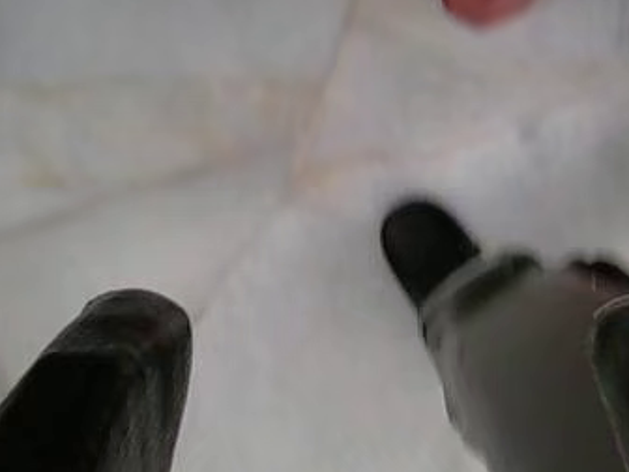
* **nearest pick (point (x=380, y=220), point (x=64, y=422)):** Point (x=64, y=422).
